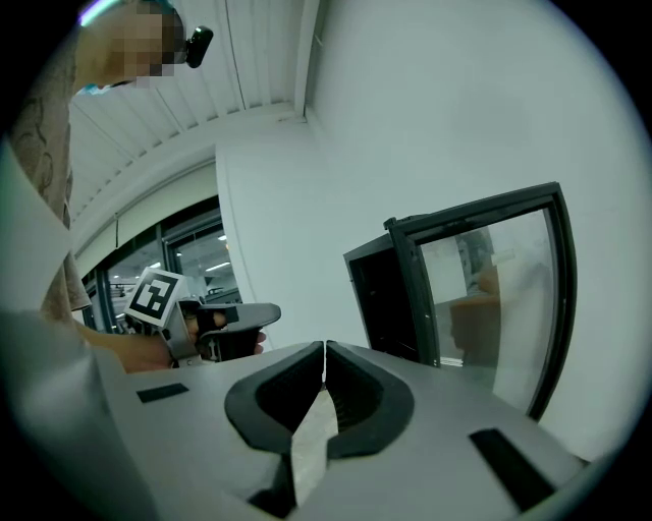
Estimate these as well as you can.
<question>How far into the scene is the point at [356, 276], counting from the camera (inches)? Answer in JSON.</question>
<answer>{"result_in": 23}</answer>
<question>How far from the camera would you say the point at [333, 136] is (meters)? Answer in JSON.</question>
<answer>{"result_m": 1.12}</answer>
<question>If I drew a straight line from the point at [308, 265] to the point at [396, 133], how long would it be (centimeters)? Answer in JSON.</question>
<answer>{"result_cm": 102}</answer>
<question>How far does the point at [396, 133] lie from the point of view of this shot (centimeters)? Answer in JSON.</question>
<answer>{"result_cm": 57}</answer>
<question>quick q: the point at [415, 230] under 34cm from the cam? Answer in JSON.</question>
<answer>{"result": true}</answer>
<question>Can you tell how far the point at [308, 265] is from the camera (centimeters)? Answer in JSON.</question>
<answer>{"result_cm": 121}</answer>
